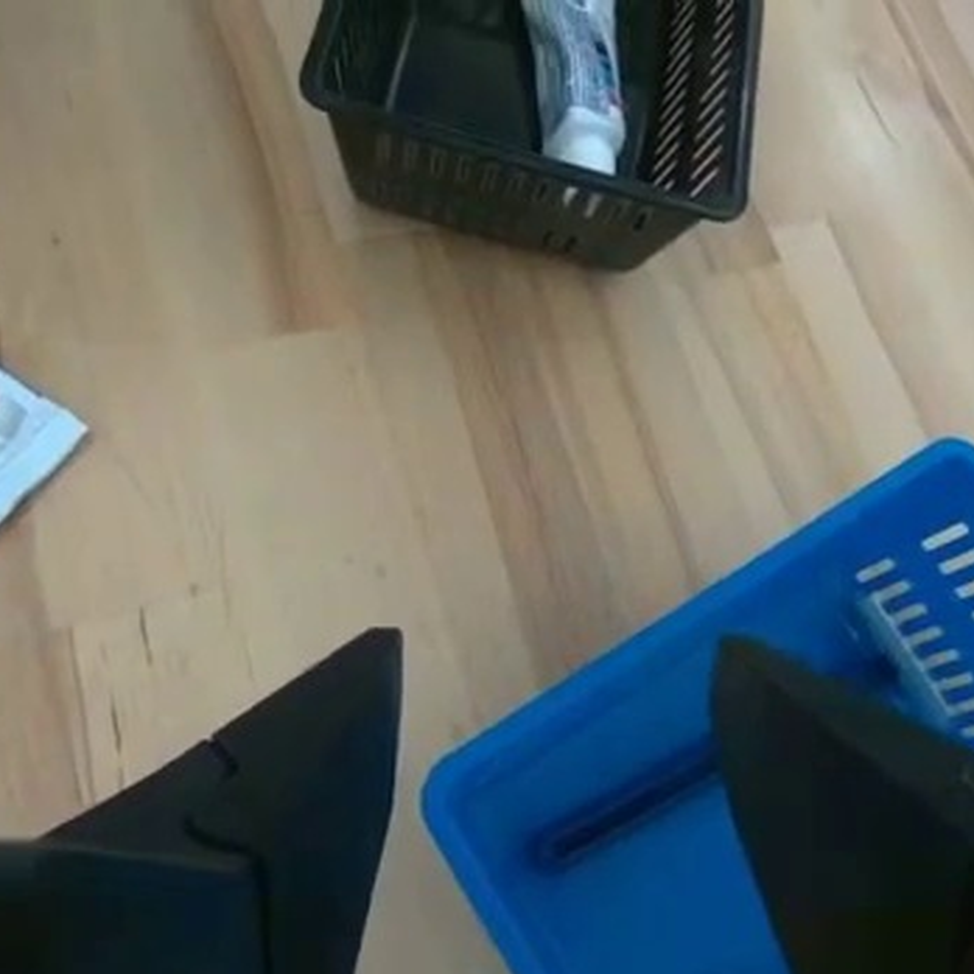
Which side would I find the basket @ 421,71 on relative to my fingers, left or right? Easy: left.
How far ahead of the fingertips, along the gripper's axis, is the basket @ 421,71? Roughly 21.8 centimeters.
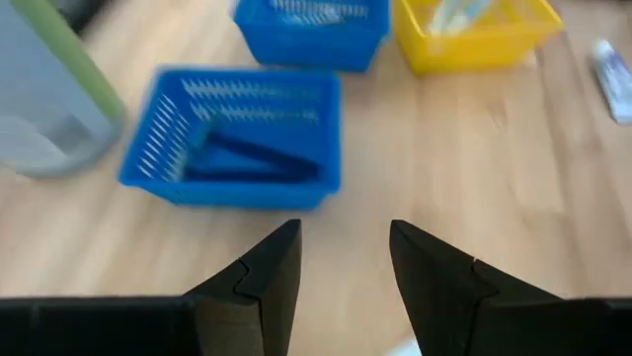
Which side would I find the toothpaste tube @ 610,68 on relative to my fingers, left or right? Easy: right.
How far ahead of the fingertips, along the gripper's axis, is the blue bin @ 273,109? Roughly 20.5 centimeters.
